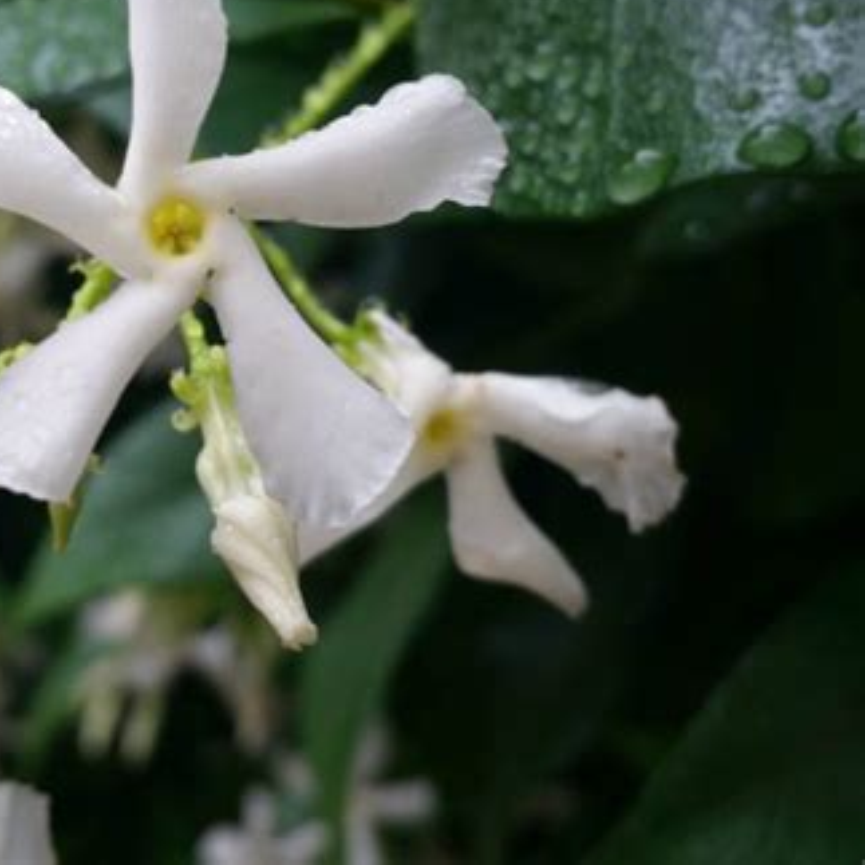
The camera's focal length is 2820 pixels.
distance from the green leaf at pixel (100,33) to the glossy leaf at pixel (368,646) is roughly 41 millimetres
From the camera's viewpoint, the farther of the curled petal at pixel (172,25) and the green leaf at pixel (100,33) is the green leaf.
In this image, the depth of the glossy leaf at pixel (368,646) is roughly 163 millimetres.
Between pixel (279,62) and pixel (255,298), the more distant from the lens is pixel (279,62).
